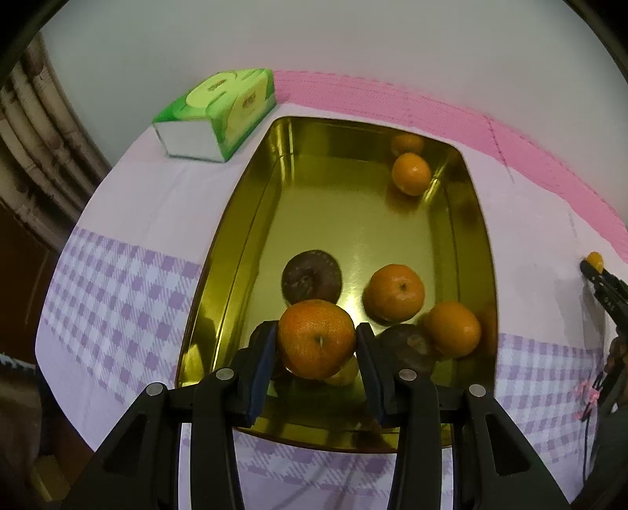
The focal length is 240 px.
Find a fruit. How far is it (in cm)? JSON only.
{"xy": [317, 333], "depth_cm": 10.5}
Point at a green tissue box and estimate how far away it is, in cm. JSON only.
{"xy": [210, 121], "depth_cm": 18.2}
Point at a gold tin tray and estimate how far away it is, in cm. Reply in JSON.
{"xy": [314, 184], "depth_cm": 20.8}
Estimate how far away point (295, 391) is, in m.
0.14
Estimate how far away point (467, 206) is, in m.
0.16
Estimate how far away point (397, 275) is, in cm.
14.3
